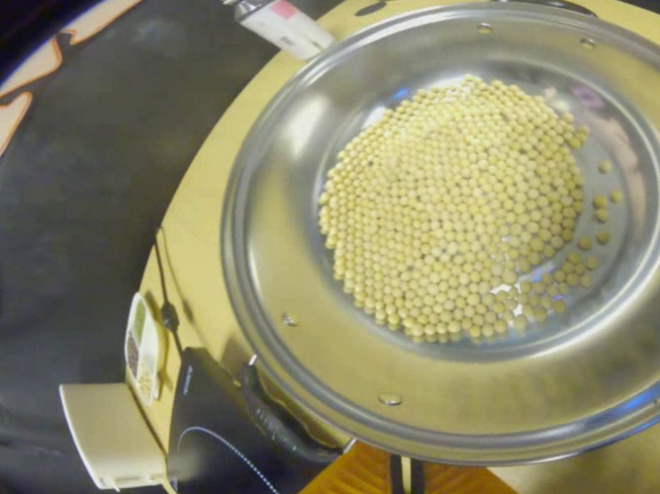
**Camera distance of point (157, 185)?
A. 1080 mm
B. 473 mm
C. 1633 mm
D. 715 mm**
B. 473 mm

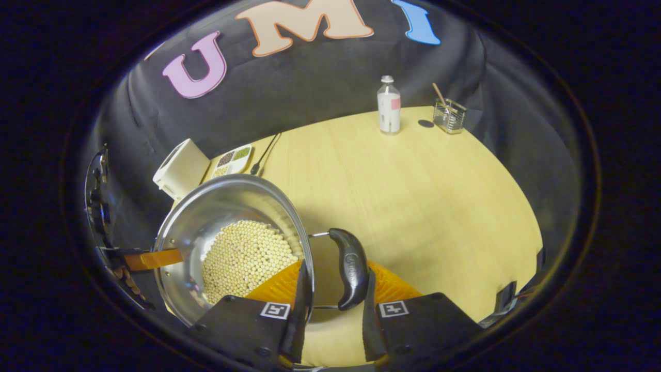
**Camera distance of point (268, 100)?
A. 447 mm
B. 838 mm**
A. 447 mm

